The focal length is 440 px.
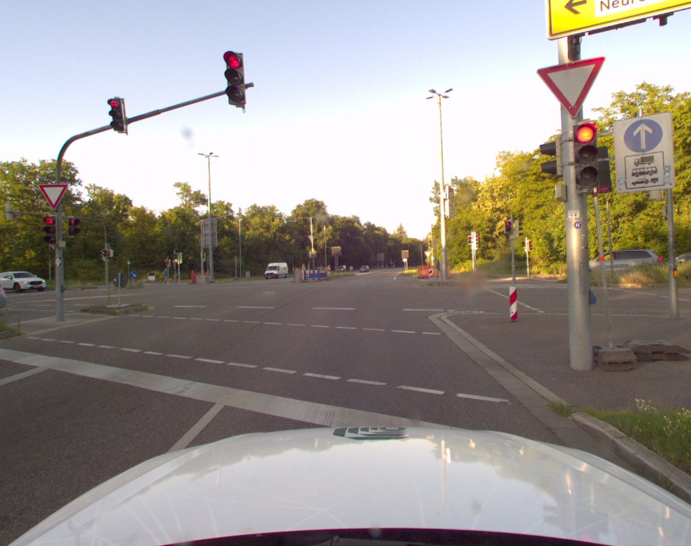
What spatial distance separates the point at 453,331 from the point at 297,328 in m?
3.50

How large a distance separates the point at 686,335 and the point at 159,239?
69.8 m

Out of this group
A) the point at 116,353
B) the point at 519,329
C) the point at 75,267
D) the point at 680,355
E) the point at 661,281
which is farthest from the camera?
the point at 75,267

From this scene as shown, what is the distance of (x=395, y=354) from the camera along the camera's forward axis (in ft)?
23.5

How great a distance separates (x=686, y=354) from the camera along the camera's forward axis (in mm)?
6117

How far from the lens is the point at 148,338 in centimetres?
945

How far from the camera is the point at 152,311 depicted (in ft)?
51.3

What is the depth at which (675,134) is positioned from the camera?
16.0 feet

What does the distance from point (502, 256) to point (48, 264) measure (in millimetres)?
62847

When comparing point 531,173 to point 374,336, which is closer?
point 374,336

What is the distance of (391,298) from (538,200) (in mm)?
39400

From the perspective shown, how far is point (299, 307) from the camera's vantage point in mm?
14916

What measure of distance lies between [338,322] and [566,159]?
661cm

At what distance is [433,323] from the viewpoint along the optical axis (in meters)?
10.2

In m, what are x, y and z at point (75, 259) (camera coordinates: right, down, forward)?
(-38.44, -1.95, 64.94)

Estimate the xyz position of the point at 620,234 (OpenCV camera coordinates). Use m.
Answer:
(24.02, -3.34, 37.57)

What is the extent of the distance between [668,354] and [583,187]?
102 inches

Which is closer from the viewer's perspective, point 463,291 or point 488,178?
point 463,291

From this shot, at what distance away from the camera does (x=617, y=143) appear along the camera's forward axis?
5.37m

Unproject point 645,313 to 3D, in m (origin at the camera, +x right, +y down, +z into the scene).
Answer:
(7.35, 0.97, 10.58)

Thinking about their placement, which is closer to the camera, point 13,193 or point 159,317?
point 159,317

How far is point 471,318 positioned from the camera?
36.0ft

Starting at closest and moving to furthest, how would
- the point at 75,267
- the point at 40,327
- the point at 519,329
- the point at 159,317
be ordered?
the point at 519,329 → the point at 40,327 → the point at 159,317 → the point at 75,267
